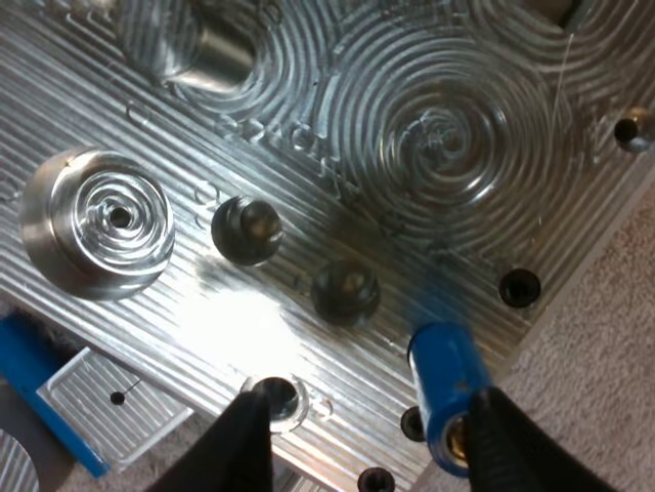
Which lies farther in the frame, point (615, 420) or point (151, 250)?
point (615, 420)

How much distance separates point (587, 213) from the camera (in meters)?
0.159

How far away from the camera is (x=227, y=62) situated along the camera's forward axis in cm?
13.1

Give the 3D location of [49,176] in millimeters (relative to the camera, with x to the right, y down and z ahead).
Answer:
(-75, -21, 165)

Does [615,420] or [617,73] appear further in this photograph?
[615,420]

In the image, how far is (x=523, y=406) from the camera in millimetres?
231

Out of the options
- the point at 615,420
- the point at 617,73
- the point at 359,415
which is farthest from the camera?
the point at 615,420

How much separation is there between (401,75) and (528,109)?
32mm

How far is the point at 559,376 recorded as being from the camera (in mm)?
228

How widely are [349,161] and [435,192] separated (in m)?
0.023

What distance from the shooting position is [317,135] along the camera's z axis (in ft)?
0.518

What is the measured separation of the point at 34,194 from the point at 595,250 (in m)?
0.147

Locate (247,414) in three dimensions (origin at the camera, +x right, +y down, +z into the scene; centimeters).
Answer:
(-1.5, 2.6, 10.3)

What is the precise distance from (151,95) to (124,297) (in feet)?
0.178

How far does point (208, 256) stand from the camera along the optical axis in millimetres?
166

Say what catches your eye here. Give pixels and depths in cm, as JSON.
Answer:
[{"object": "metal fixture", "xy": [440, 133], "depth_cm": 15.7}, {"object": "bright blue cylinder", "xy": [442, 379], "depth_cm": 13.7}]

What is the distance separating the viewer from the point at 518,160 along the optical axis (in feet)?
0.514

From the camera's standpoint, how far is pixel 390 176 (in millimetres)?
159
